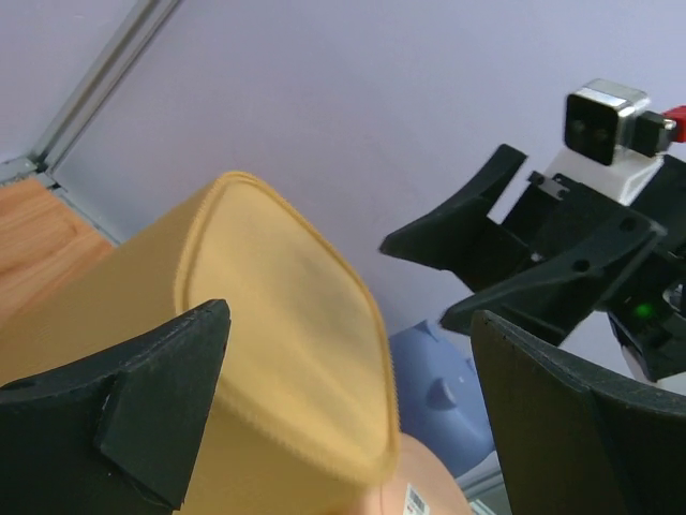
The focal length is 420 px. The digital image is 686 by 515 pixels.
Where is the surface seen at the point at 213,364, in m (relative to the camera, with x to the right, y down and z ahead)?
(-0.044, 0.033, 0.135)

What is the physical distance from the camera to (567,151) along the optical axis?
0.935 ft

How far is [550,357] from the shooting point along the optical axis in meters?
0.10

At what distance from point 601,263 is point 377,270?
0.48 meters

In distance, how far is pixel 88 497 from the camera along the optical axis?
0.07 m

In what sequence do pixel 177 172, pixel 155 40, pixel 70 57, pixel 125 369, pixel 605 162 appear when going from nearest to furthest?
pixel 125 369, pixel 605 162, pixel 70 57, pixel 155 40, pixel 177 172

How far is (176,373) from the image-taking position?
0.347ft

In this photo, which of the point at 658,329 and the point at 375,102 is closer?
the point at 658,329

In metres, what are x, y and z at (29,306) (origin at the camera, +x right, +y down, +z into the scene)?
(-0.359, 0.050, 0.463)

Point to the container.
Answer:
(348, 322)

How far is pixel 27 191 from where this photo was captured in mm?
558

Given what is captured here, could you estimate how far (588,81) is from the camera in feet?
1.78

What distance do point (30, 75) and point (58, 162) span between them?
196 millimetres

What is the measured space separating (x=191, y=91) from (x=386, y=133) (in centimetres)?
28.1

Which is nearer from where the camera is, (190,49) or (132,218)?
(190,49)

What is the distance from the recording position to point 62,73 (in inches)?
20.16

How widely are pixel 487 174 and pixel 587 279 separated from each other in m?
0.10

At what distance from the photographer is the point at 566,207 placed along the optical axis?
266mm
